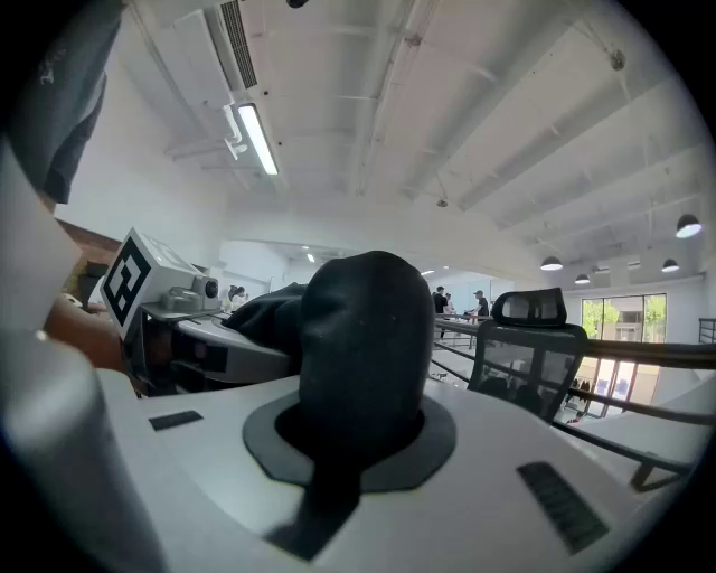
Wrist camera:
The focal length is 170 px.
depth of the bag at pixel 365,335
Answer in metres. 0.068 m.
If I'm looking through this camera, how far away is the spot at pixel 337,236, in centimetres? 339.5 cm.
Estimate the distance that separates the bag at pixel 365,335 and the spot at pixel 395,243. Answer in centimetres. 364.9 cm.
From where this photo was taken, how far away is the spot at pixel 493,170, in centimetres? 232.3 cm.
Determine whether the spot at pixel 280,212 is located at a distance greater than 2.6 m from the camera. Yep.
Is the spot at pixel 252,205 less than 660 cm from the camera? Yep.
